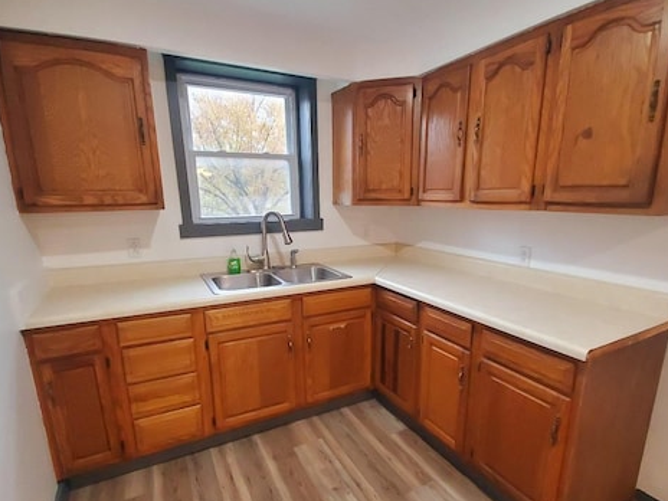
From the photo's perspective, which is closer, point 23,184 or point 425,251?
point 23,184

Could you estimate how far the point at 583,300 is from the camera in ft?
5.90

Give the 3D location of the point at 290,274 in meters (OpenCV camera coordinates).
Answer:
(-0.30, 0.18, 2.63)

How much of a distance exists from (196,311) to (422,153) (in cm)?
159

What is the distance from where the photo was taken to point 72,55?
6.07 feet

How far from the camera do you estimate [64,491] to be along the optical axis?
1.74 m

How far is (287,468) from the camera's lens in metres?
1.92

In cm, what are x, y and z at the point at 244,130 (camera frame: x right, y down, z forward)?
(-60, -79, 262)

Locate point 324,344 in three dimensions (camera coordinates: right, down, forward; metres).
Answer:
(-0.06, 0.59, 2.31)

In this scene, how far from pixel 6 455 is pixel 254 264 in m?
1.58

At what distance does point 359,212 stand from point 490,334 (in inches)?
61.0

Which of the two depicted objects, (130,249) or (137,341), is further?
(130,249)

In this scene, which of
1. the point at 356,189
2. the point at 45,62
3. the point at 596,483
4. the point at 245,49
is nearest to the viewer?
the point at 596,483

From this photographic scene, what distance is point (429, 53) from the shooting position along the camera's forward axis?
2249 millimetres

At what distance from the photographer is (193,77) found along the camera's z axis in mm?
2410

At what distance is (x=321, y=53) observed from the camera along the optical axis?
241cm

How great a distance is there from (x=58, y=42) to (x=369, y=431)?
2.54 m

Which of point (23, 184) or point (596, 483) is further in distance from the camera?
point (23, 184)

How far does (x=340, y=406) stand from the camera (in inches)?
97.3

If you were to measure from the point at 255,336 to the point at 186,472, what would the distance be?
0.78 meters

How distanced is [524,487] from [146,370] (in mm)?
1817

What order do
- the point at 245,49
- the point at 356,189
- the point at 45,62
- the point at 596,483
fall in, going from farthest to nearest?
the point at 356,189 → the point at 245,49 → the point at 45,62 → the point at 596,483

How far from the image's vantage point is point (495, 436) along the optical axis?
5.39ft
